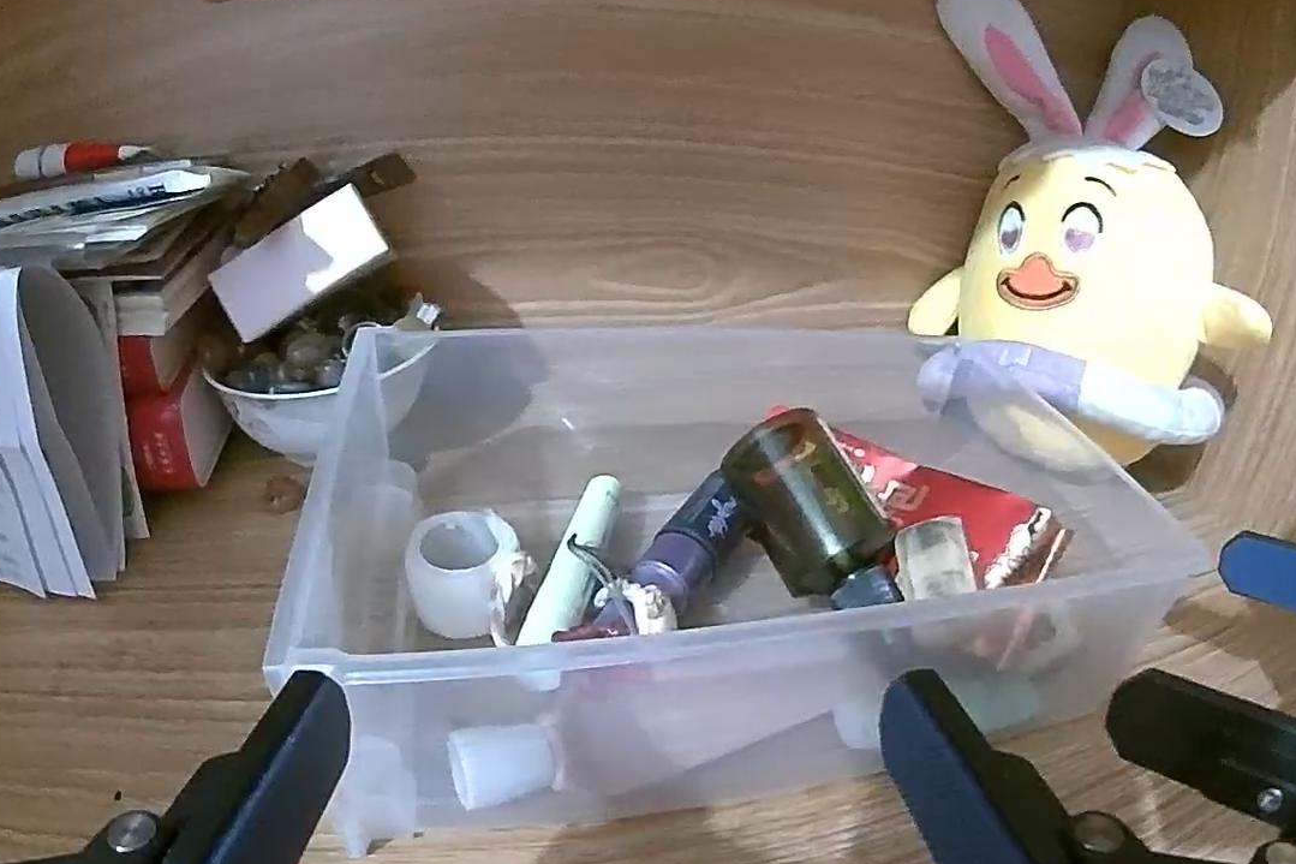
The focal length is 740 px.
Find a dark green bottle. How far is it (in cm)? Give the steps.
Pixel: (810, 492)
Edges: (768, 553), (865, 487)
Apparent size = sqrt((865 - 768)**2 + (553 - 487)**2) = 117 px
Actual size ~ 3.9 cm
Depth = focal length * actual size / apparent size = 740 * 3.9 / 117 = 24.7 cm
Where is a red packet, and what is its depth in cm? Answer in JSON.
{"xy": [942, 504], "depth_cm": 24.2}
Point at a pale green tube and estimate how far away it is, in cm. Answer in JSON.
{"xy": [575, 558], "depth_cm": 24.2}
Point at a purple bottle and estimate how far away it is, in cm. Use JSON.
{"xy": [696, 534], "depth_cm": 24.7}
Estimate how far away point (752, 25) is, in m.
0.318
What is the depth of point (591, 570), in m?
0.239
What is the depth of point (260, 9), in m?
0.265
